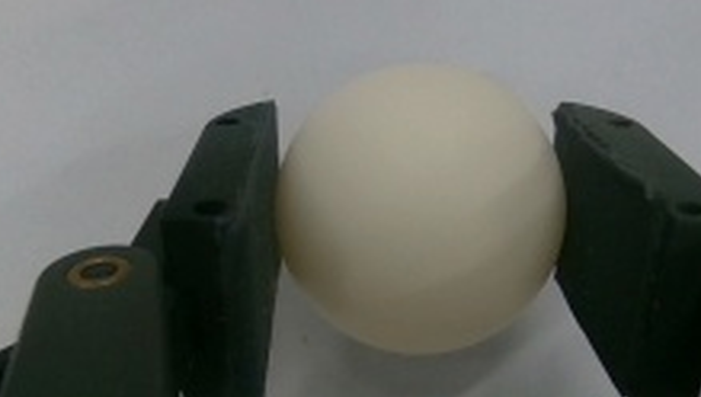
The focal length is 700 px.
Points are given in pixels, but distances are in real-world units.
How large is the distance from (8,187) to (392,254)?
0.071 meters

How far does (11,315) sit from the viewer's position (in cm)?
11.2

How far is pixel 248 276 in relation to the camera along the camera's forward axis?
0.280 ft

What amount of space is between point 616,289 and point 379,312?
3.1 centimetres

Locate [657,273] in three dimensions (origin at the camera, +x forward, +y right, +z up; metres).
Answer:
(0.081, 0.037, -0.009)

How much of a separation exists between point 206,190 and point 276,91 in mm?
46

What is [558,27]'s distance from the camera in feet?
0.446

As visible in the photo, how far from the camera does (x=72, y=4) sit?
0.437ft

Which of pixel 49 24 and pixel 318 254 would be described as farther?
pixel 49 24

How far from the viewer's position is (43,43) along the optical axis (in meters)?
0.130

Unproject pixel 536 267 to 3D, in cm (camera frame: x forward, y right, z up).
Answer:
(9.5, 2.6, -1.0)

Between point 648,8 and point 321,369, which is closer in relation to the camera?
point 321,369

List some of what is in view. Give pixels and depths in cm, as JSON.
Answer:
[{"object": "cream ball", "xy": [420, 212], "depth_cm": 8.9}]

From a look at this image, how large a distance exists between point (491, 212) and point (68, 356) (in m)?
0.053

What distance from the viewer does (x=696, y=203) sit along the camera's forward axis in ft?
0.267

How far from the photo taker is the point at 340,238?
9.3 cm

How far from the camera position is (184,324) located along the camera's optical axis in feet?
0.277
